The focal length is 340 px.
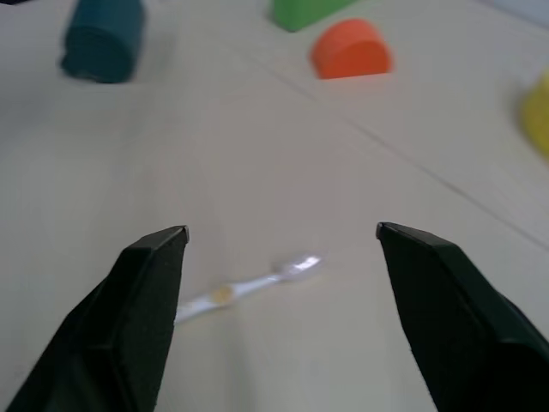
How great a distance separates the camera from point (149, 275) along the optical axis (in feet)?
0.23

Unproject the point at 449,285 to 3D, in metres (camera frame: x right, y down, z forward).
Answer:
(0.035, 0.016, 0.065)

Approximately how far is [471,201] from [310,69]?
24.2 centimetres

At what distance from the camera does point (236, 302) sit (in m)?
0.25

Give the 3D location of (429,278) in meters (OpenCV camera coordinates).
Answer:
(0.034, 0.016, 0.072)

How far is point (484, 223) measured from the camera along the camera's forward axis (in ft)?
1.01

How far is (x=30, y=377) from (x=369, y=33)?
0.43 metres

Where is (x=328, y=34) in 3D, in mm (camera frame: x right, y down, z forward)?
(70, -202, 397)

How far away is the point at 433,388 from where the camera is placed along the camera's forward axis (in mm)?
71

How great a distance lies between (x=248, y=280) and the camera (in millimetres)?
259

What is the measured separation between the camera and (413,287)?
0.08m

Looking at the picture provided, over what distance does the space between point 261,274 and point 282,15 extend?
1.222 ft

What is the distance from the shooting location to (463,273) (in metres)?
0.07

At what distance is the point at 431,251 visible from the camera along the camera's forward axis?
0.238 ft

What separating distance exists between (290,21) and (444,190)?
305 mm

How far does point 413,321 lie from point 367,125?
1.057 ft

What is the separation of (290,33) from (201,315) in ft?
1.29

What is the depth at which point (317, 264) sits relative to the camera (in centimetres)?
26.5
